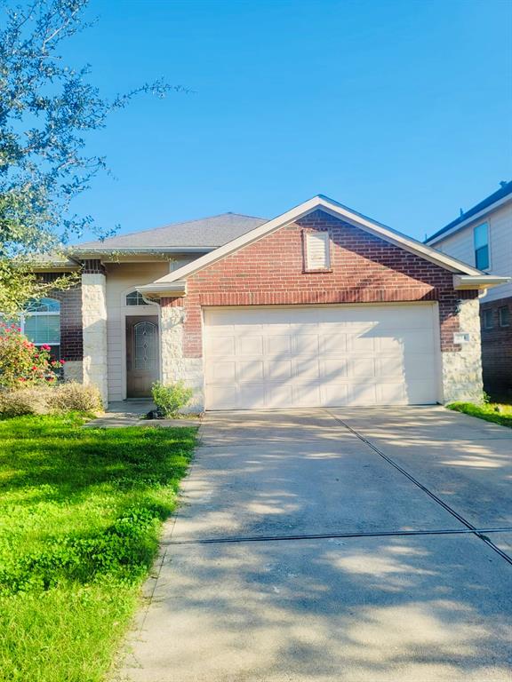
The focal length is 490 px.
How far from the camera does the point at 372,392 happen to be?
11070 millimetres

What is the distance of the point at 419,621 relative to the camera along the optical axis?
2750 mm

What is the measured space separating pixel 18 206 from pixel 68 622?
4.12 meters

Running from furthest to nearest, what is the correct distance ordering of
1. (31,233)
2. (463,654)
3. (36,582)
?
(31,233) → (36,582) → (463,654)

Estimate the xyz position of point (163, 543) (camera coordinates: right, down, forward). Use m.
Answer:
(-0.73, 1.60, 3.86)

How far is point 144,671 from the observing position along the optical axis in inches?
92.8

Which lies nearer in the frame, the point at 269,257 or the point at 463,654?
the point at 463,654

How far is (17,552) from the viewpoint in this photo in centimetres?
359

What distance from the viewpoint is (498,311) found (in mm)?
15992

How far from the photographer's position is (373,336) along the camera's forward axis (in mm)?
11102

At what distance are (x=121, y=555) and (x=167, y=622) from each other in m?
0.81

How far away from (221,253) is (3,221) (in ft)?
19.7

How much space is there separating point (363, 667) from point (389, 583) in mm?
865

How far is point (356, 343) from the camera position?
36.4ft

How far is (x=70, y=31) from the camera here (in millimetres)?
5688

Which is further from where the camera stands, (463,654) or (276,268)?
(276,268)

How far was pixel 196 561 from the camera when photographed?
356cm

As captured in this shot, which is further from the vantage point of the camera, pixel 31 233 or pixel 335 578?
pixel 31 233

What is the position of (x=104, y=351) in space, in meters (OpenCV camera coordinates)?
(-3.94, 0.27, 12.77)

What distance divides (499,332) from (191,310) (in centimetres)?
1064

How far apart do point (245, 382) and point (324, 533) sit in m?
7.03

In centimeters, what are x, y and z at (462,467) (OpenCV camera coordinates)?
(247, 151, 586)

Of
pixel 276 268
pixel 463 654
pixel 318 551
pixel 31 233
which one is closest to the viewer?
pixel 463 654
